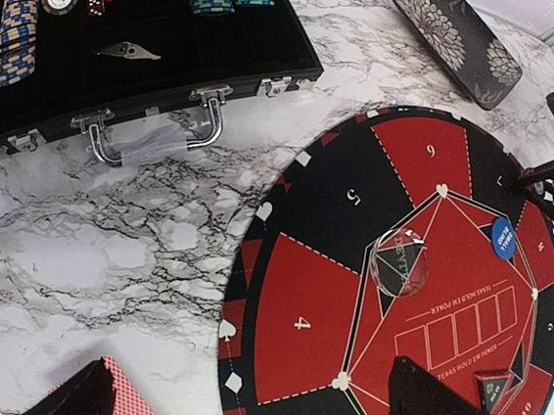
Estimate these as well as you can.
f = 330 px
range to the black case at (248,49) from gripper tips - 0.259 metres
the blue disc at (502,233) separation from fingertips - 0.360 metres
